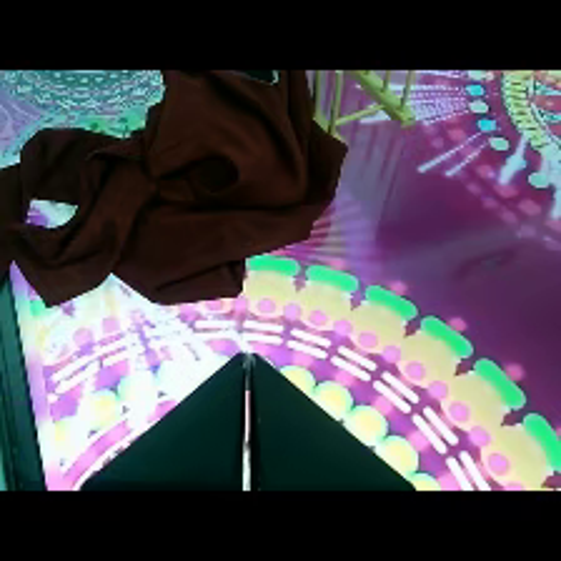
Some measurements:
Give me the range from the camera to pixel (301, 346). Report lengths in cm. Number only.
54
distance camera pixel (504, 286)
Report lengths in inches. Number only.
22
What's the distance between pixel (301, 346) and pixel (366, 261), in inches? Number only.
5
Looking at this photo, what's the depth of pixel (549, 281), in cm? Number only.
58
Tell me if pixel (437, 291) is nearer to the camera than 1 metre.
yep
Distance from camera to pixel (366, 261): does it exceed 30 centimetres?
yep
